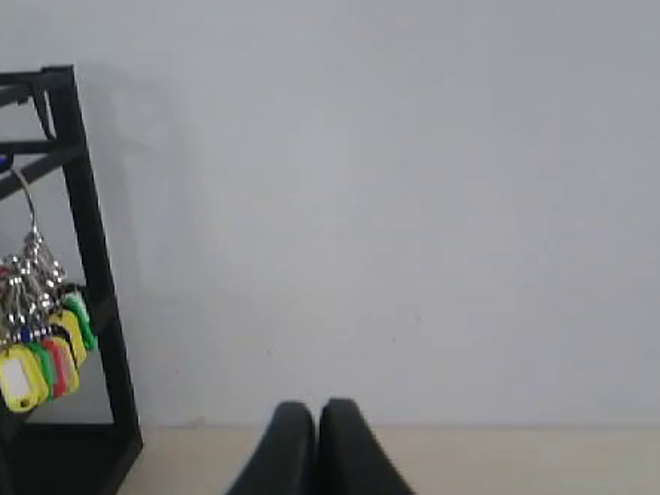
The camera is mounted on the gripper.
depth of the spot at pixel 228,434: 76cm.
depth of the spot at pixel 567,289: 67cm.
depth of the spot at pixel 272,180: 66cm.
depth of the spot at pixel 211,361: 74cm.
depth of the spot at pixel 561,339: 70cm.
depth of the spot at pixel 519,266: 67cm.
